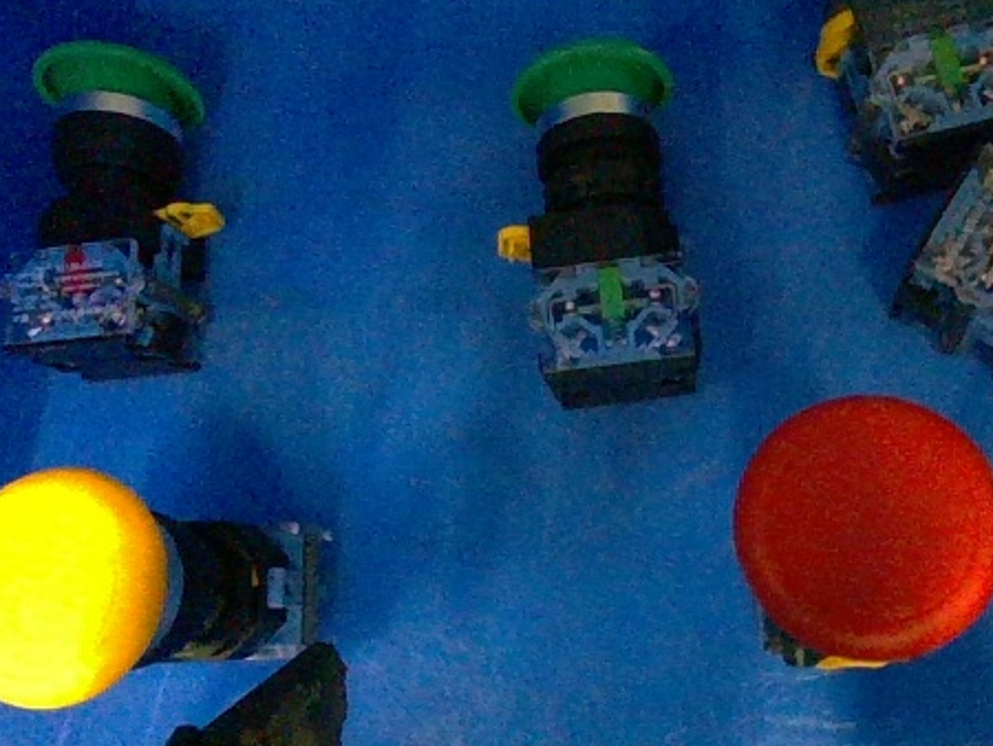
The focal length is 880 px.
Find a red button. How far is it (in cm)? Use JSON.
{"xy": [870, 528], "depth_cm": 11.6}
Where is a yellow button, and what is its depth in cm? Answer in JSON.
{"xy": [56, 585], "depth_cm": 13.0}
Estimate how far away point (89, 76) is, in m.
0.210
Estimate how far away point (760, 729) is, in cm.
18.3
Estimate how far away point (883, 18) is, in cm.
18.8
